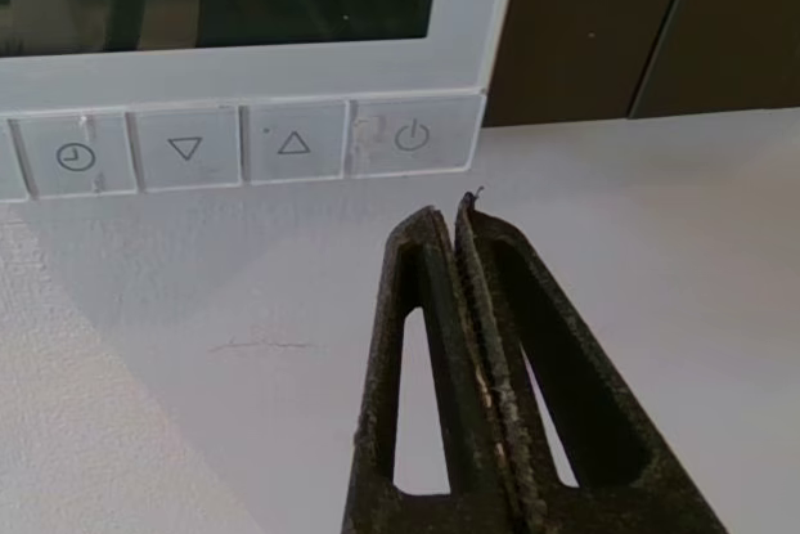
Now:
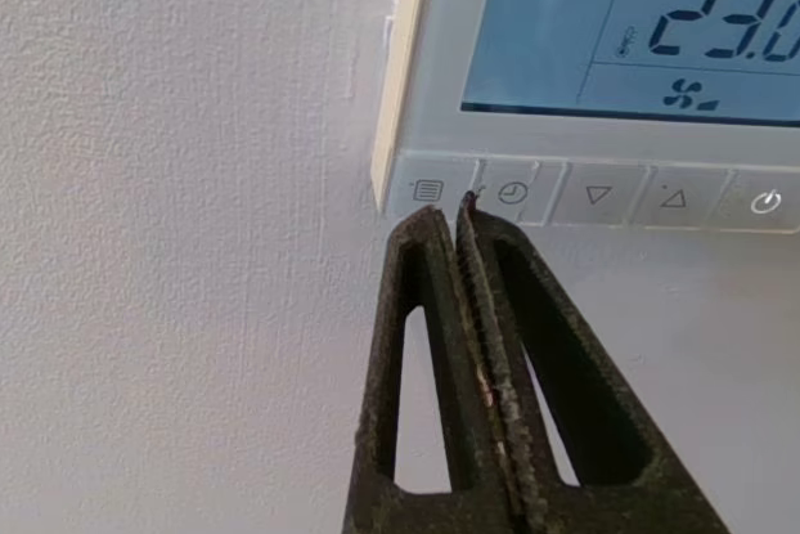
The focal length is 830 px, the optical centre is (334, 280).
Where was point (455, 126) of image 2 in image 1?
out of view
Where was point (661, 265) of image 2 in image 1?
[359, 220]
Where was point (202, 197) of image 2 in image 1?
out of view
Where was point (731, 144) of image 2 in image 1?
[336, 70]
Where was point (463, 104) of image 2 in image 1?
out of view
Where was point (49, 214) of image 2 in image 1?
out of view
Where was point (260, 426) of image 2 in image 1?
out of view
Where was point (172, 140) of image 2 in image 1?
out of view
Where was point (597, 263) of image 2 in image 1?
[280, 224]
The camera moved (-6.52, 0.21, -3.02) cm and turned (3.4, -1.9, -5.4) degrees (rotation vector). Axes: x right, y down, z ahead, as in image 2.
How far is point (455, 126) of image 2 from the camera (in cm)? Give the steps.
Match in image 1: out of view, so can't triangulate
Depth ≈ 14.2 cm
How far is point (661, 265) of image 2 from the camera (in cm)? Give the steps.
Match in image 1: (359, 220)
Lens distortion: small
Corrected for the turn = (359, 220) rotated by (-3.4, 1.9, 5.4) degrees = (390, 273)
Shift in x = 390 − 661 = -271 px
Pixels from centre = 390 − 334 = 56 px
Depth = (focal length × move right − pixels from centre × move ahead) ÷ shift = (830 × (-6.52) − 56 × (-3.02)) ÷ (-271) = (-5411.6 − (-169.12)) ÷ (-271) = -5242.48 ÷ (-271) = 19.3 cm
